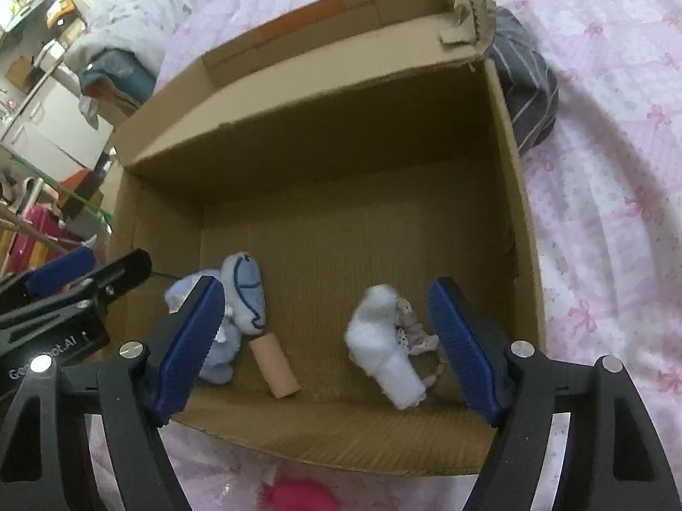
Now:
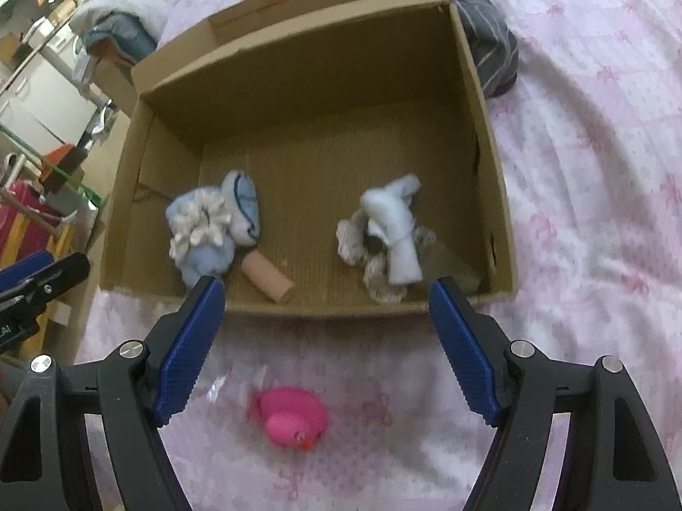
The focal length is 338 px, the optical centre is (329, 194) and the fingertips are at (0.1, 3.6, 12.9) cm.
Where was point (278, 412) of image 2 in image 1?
out of view
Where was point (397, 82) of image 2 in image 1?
[418, 146]
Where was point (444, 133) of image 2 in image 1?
[473, 207]
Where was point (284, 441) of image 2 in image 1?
out of view
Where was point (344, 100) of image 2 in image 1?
[356, 166]
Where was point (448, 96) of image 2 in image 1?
[480, 154]
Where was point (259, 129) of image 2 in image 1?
[263, 195]
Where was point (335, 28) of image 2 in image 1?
[346, 93]
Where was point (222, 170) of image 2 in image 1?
[223, 247]
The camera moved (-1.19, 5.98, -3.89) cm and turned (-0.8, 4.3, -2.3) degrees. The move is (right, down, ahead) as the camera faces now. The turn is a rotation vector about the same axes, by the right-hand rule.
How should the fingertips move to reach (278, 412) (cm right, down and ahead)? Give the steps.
Same point in image 1: out of view, so can't triangulate
Depth by eye ~ 18.0 cm
Right of the camera ~ -3.2 cm
Down from the camera ~ 13.8 cm
From the fingertips = (right, down, depth) - fingertips = (-3.2, 13.8, 18.0) - (0.1, 3.6, 12.9) = (-3.3, 10.2, 5.1) cm
Between the fingers? no
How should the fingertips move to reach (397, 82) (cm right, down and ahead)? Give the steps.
Same point in image 1: (418, 146)
Lens distortion: too large to triangulate
Depth by eye ~ 26.4 cm
Right of the camera ~ 5.6 cm
Down from the camera ~ -9.3 cm
From the fingertips = (right, down, depth) - fingertips = (5.6, -9.3, 26.4) - (0.1, 3.6, 12.9) = (5.5, -12.9, 13.5) cm
Between the fingers? no
